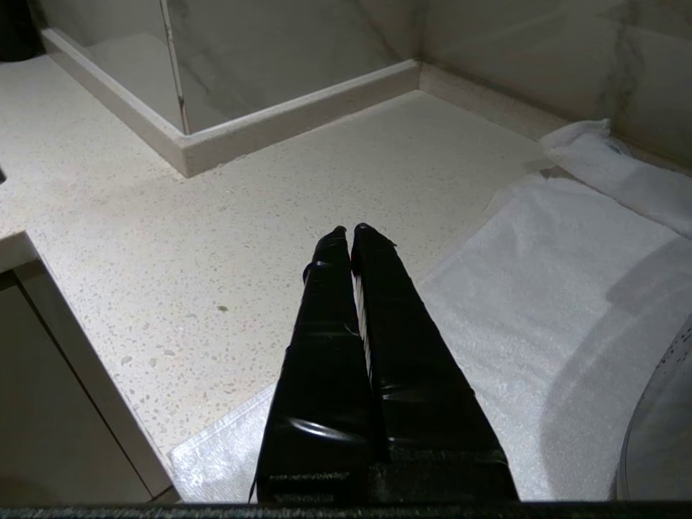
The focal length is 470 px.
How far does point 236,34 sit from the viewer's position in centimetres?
47.5

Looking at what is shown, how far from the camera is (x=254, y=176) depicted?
517 mm

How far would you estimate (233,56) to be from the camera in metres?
0.487

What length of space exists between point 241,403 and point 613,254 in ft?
1.160

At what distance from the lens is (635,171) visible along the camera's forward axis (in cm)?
47.3

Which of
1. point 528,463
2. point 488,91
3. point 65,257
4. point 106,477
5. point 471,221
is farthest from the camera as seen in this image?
point 106,477

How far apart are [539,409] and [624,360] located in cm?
8.9

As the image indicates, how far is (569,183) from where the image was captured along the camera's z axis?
1.664 ft

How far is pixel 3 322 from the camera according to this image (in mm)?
479

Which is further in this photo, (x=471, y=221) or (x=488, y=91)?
(x=488, y=91)

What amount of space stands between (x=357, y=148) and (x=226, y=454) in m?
0.399

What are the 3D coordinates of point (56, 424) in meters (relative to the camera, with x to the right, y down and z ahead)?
(-0.395, 0.226, 0.611)

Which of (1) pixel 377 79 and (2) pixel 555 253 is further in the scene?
(1) pixel 377 79

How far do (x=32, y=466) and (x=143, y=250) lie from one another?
1.423 ft

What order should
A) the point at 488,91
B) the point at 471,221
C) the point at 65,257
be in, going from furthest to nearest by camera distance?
the point at 488,91
the point at 471,221
the point at 65,257

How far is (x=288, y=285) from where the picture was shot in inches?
15.80

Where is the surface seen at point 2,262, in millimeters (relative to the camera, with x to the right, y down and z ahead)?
(-334, 3, 434)

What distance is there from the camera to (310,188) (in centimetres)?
50.9

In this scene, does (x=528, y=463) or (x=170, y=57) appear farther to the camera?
(x=170, y=57)

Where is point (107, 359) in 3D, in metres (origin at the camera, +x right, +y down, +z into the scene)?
(-0.178, 0.075, 0.338)

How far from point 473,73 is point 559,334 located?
414 mm

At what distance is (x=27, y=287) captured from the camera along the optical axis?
0.478 metres

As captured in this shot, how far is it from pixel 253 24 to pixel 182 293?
0.957ft
